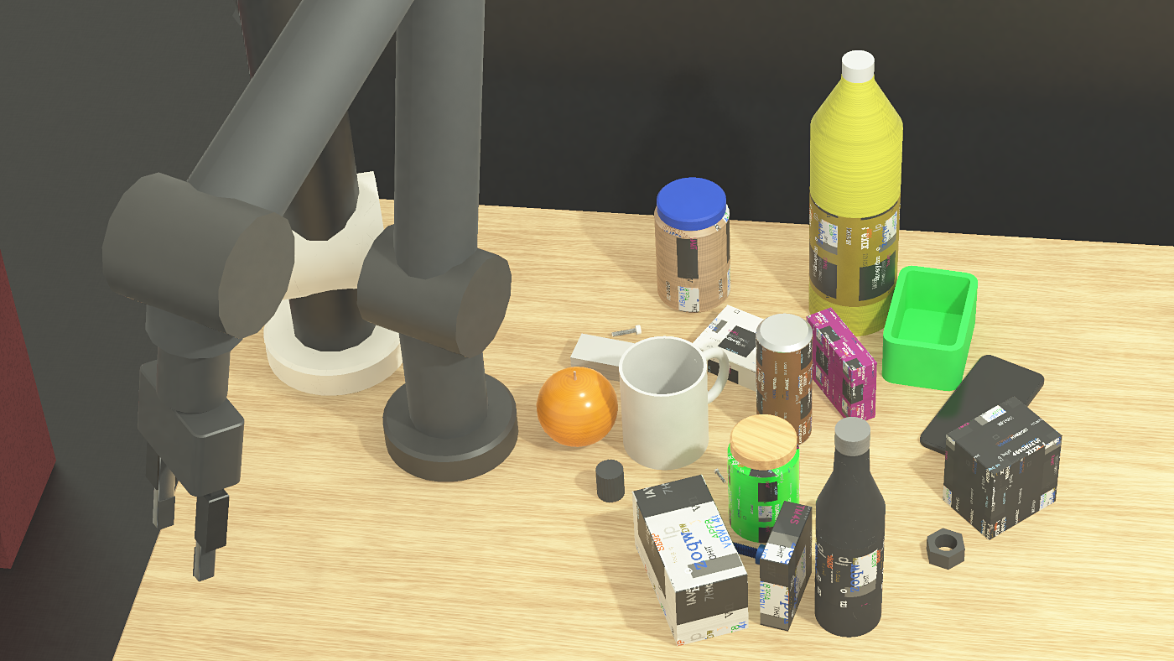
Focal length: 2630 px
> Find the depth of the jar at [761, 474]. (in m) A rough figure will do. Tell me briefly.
Around 2.4 m.
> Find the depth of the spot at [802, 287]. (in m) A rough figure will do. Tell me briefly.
Around 2.7 m.
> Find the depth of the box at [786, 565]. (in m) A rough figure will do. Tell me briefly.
Around 2.3 m.
